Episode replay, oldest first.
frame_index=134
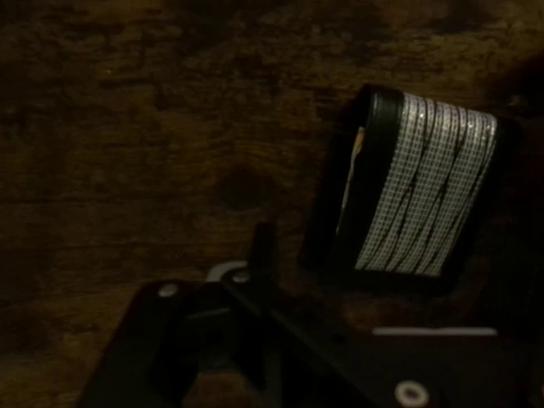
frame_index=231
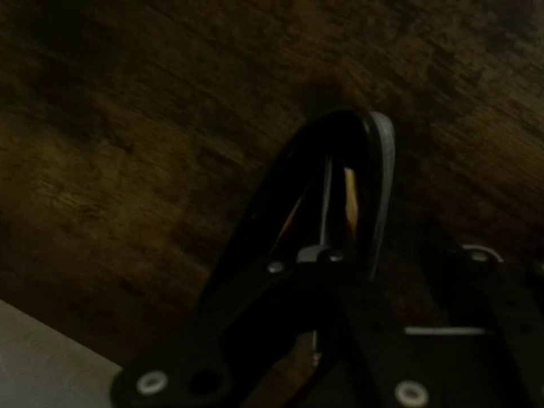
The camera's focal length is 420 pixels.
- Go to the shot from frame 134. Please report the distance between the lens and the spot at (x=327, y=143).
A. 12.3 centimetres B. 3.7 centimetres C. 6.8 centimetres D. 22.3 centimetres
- D.
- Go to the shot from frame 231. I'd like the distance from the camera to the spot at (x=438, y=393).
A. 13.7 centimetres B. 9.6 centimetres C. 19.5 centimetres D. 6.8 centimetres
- D.
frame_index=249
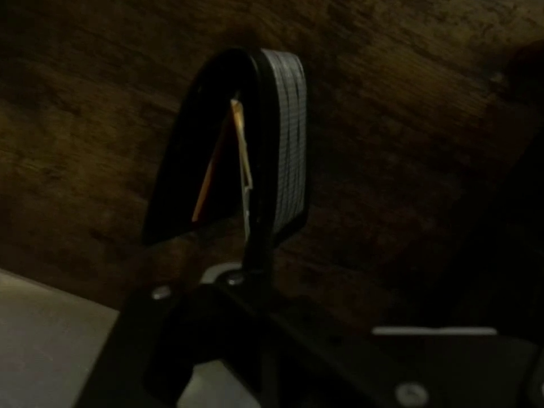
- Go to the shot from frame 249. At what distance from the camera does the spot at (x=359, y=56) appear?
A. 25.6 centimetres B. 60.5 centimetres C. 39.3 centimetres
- A.
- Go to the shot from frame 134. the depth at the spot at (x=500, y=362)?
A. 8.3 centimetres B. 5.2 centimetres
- A.
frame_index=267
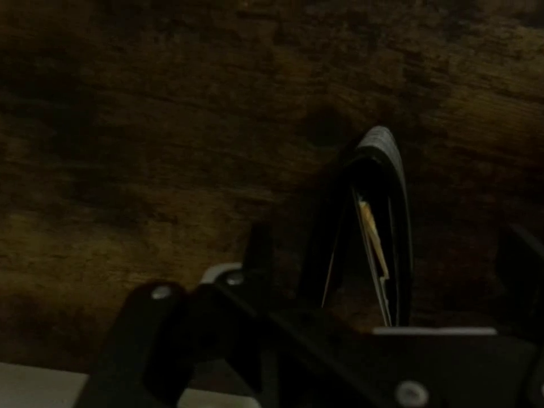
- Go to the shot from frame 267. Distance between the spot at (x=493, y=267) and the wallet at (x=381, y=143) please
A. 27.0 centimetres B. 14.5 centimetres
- B.
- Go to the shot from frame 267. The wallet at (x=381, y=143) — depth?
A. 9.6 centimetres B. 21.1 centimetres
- B.
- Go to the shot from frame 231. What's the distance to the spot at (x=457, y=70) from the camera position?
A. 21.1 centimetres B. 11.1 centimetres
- A.
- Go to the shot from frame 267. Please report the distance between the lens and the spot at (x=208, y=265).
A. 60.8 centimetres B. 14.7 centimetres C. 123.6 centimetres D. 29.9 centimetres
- D.
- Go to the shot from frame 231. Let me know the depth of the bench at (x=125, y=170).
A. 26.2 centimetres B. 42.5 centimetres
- A.
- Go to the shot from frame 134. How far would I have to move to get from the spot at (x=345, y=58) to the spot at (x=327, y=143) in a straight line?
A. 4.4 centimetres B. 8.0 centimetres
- A.
